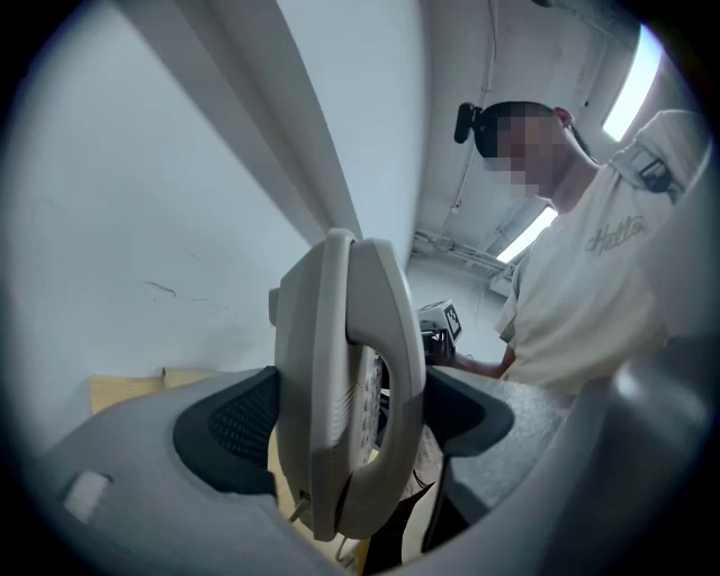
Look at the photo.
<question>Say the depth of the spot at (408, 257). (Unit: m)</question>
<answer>3.28m.</answer>
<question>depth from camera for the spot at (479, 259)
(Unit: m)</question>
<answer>2.86m.</answer>
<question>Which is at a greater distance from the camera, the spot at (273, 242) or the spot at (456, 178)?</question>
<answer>The spot at (456, 178).</answer>
